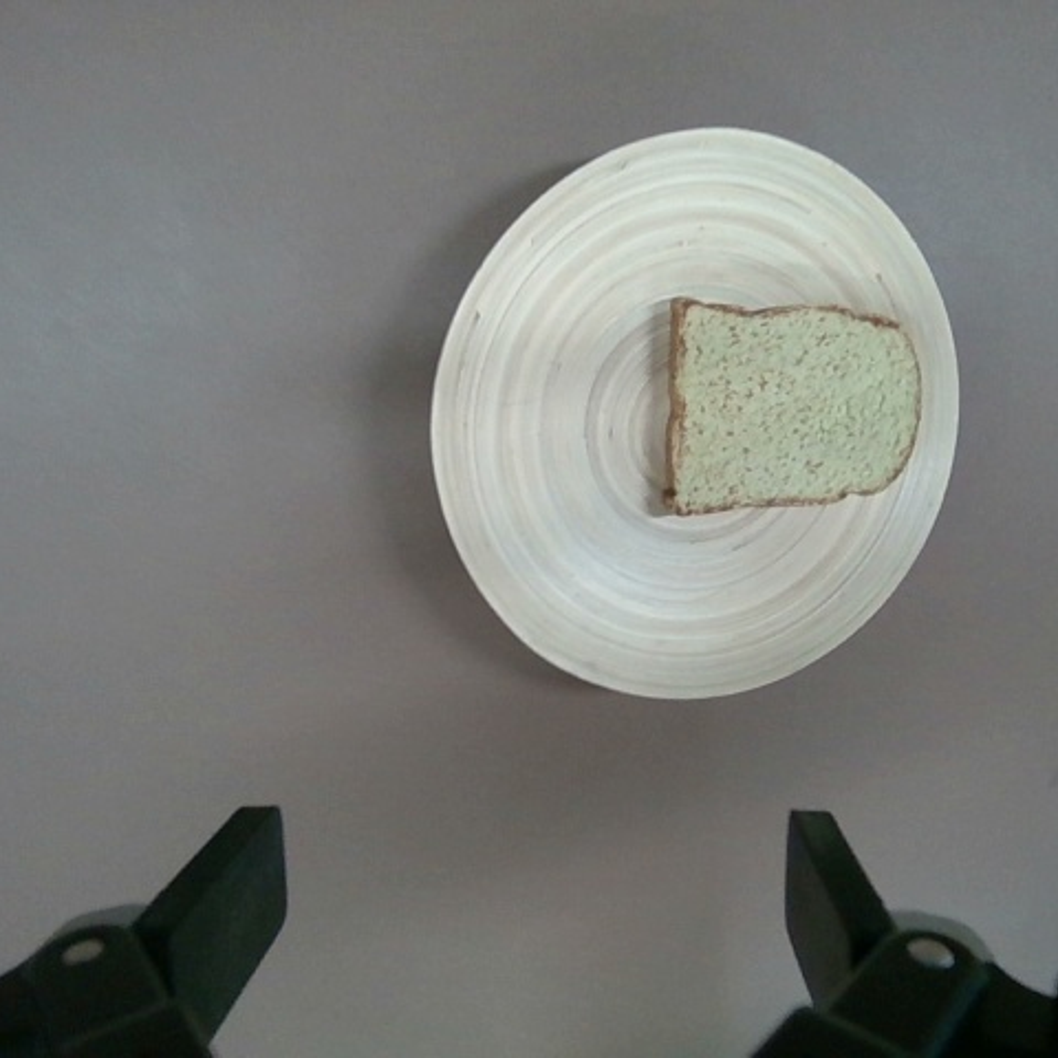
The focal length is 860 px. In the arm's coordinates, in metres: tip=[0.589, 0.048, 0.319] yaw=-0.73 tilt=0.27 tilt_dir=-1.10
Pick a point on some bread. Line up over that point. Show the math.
Bread: at (794, 402)
Where the gripper would land: (421, 549)
Offset right in the picture: about 0.205 m
Offset up in the picture: about 0.075 m
Picture right, in the arm's axes = (cos(yaw), sin(yaw)) = (cos(-0.73), sin(-0.73)) = (0.745, -0.667)
Picture up, in the arm's axes = (-sin(yaw), cos(yaw)) = (0.667, 0.745)
Move = offset right * picture right + offset up * picture up = 0.205 * (0.745, -0.667) + 0.075 * (0.667, 0.745) = (0.203, -0.081) m
Goal = tip + move = (0.589, 0.048) + (0.203, -0.081) = (0.792, -0.033) m
Distance to move = sqrt(0.203^2 + (-0.081)^2) = 0.219 m
Lined up before the move (within 0.02 m)? 0.219 >= 0.02, so no
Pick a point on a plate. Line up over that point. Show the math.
Plate: at (642, 600)
Where the gripper would land: (421, 549)
Offset right in the picture: about 0.121 m
Offset up in the picture: about -0.034 m
Picture right, in the arm's axes = (cos(yaw), sin(yaw)) = (cos(-0.73), sin(-0.73)) = (0.745, -0.667)
Picture up, in the arm's axes = (-sin(yaw), cos(yaw)) = (0.667, 0.745)
Move = offset right * picture right + offset up * picture up = 0.121 * (0.745, -0.667) + (-0.034) * (0.667, 0.745) = (0.067, -0.106) m
Goal = tip + move = (0.589, 0.048) + (0.067, -0.106) = (0.656, -0.058) m
Distance to move = sqrt(0.067^2 + (-0.106)^2) = 0.125 m
Lined up before the move (within 0.02 m)? 0.125 >= 0.02, so no
